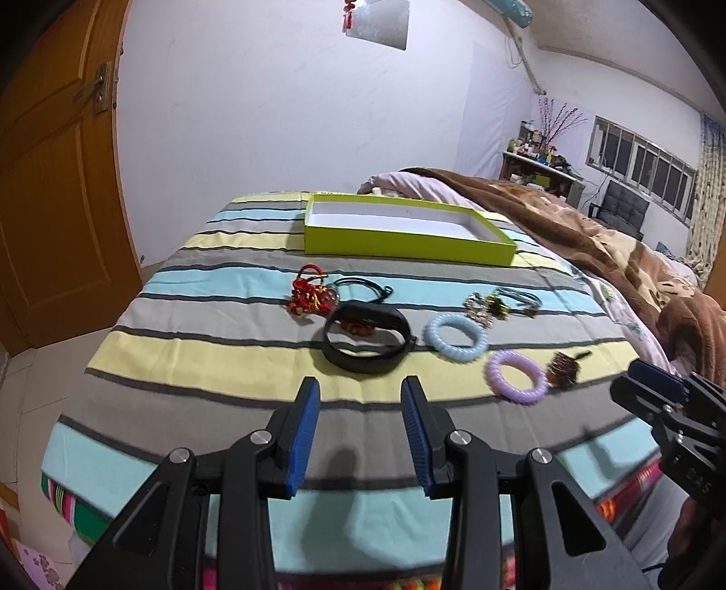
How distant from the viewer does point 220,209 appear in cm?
114.2

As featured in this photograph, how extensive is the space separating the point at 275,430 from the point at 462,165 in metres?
2.223

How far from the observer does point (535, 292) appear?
0.987ft

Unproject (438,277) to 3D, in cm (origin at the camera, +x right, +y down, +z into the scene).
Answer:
(8.7, -3.8, 29.7)

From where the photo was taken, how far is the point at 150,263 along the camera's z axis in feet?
3.493

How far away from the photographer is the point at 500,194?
76.4 centimetres

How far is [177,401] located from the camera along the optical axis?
14.5cm

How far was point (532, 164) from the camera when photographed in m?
1.873

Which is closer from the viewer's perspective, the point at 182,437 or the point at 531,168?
the point at 182,437

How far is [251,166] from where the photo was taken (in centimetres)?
110.5

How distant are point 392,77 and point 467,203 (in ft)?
3.700

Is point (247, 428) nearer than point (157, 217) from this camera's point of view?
Yes

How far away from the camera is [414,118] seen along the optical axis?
137.0 cm

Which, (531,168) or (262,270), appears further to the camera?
(531,168)

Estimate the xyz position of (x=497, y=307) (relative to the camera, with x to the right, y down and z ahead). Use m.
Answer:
(0.137, -0.004, 0.253)

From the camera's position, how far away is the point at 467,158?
1788 mm

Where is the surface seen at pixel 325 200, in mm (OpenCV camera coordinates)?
(-52, -175, 414)

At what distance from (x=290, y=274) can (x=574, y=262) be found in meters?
0.668

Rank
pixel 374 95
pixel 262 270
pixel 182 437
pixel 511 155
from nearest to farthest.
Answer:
pixel 182 437, pixel 262 270, pixel 374 95, pixel 511 155

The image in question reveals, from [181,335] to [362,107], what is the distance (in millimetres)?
1492

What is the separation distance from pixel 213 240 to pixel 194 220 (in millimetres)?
1025

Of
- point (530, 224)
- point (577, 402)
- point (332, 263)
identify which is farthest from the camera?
point (530, 224)

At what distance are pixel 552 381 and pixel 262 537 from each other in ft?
0.764
